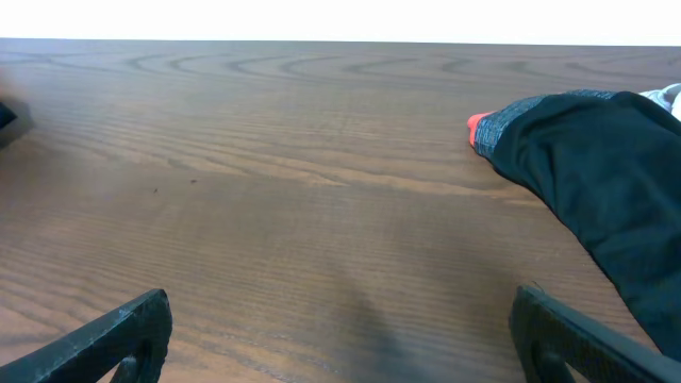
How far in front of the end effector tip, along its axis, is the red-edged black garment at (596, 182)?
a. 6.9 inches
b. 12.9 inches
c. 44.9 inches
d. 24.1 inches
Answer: a
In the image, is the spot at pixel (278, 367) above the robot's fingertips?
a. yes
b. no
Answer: b
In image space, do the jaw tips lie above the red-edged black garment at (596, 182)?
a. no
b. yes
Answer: a
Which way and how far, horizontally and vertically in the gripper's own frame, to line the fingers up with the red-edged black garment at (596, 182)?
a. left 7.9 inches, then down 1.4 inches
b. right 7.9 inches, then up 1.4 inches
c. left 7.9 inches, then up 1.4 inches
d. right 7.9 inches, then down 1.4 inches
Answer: d
